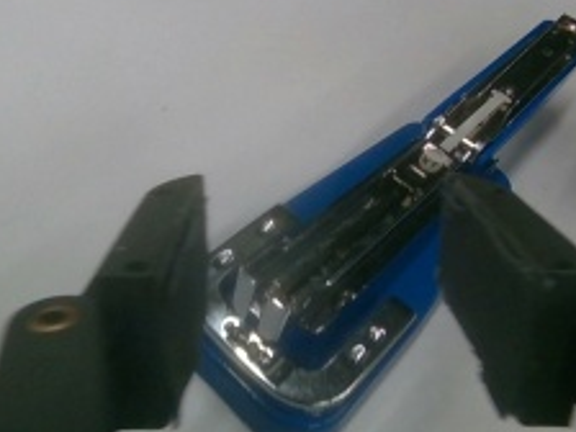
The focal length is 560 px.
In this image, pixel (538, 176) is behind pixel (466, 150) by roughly 0.049 meters.
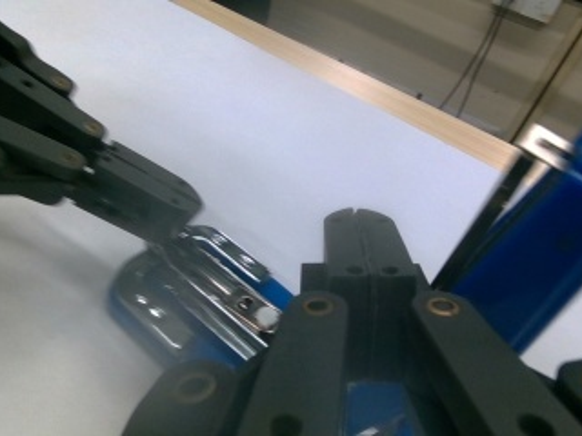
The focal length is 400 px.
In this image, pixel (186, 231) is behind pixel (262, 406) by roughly 0.133 meters.
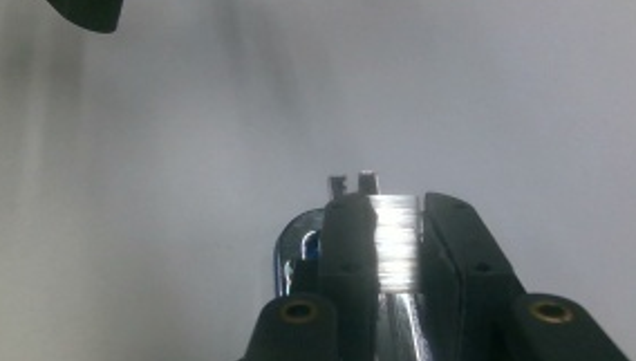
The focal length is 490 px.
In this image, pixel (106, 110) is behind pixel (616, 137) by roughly 0.033 meters.
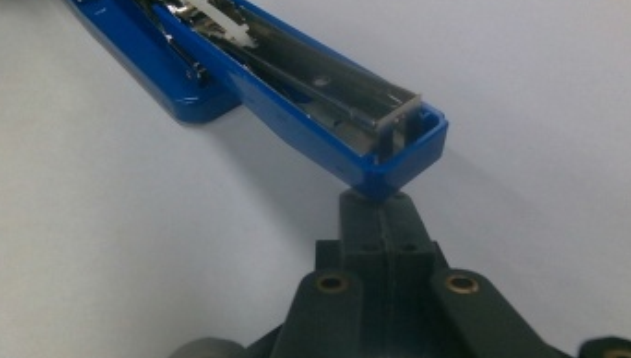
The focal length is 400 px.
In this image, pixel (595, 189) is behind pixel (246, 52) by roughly 0.025 meters.
